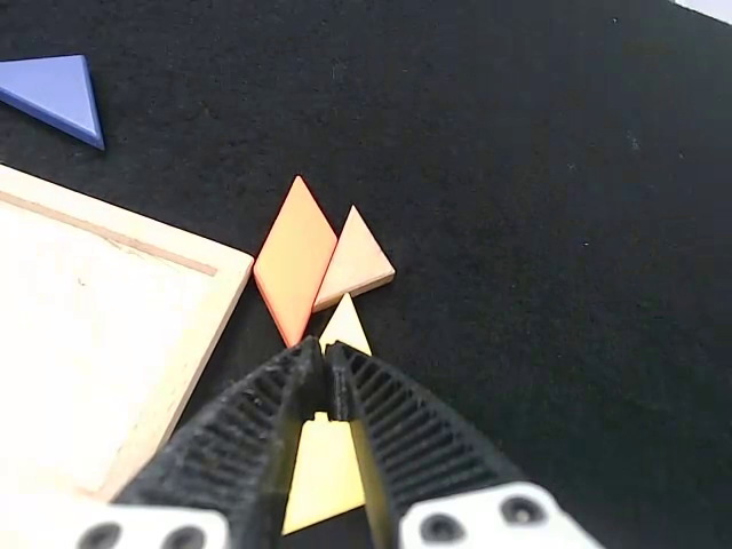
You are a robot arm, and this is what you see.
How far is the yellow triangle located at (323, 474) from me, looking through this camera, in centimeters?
Depth: 15.8 centimeters.
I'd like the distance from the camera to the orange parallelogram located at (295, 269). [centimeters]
18.6 centimeters or so.
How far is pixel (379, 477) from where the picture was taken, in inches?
I'd say 3.4 inches.
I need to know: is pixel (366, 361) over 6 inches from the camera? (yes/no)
No
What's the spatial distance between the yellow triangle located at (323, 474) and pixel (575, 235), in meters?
Just about 0.147 meters.
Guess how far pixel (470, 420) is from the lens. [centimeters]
Looks like 17.9 centimeters.
